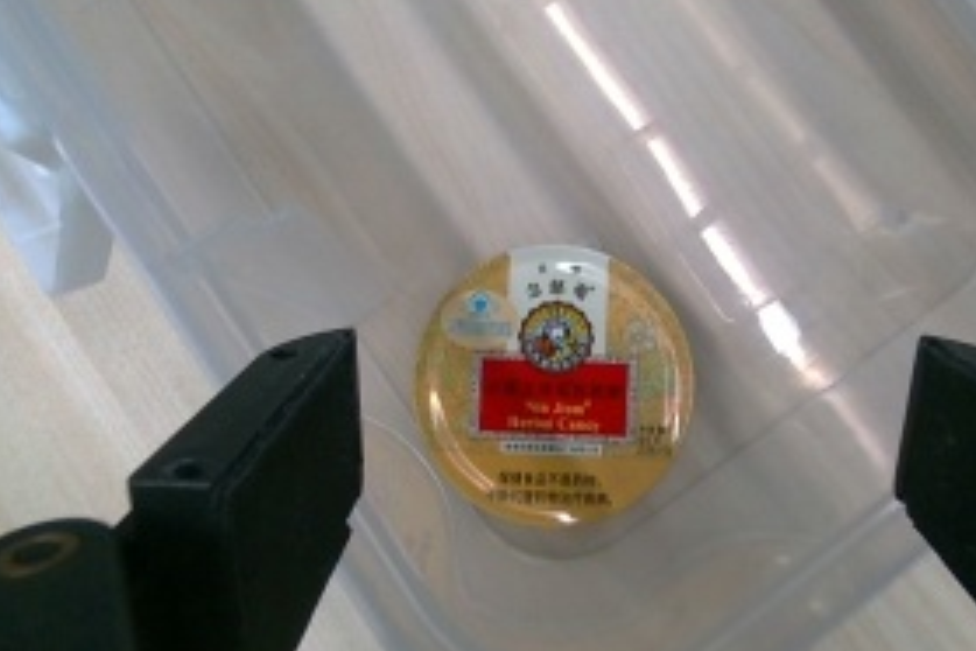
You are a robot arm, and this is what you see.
Prompt: I'm curious how wide the round candy tin at column 554, row 362 is. (in mm)
Response: 68 mm

